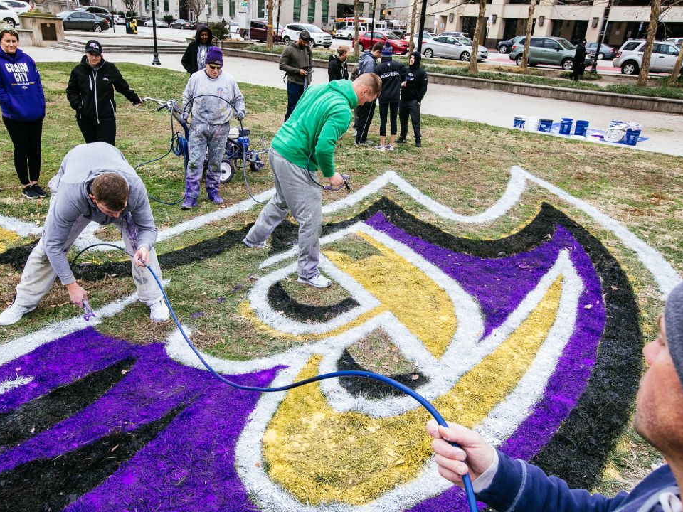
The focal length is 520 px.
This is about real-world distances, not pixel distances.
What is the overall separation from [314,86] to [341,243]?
206cm

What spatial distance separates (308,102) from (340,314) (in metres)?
2.05

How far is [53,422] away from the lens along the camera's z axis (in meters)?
3.51

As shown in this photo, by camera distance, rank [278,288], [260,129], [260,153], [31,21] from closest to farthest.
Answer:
1. [278,288]
2. [260,153]
3. [260,129]
4. [31,21]

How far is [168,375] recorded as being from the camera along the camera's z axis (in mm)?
4019

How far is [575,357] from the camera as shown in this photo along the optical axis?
15.2ft

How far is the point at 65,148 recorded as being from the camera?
865 centimetres

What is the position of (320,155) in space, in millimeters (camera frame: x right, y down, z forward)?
(-194, -928, 4813)

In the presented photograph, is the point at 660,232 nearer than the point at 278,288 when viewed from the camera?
No

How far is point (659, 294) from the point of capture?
5796 millimetres

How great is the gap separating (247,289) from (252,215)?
190 centimetres

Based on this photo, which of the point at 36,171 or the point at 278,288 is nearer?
the point at 278,288

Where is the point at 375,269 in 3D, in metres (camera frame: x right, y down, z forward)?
(0.38, 0.15, 5.91)

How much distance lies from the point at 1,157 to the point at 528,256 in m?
7.89

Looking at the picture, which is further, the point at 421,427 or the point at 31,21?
the point at 31,21

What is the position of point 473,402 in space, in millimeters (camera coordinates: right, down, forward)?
(1007, 1122, 3982)

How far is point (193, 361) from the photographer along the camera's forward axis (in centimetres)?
419

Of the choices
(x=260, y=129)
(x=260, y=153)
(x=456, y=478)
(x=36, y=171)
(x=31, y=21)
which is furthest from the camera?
(x=31, y=21)

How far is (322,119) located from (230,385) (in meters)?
2.48

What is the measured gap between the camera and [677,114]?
17.7 m

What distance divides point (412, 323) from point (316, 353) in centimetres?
104

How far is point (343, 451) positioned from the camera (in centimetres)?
344

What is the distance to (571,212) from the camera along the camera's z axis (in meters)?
7.96
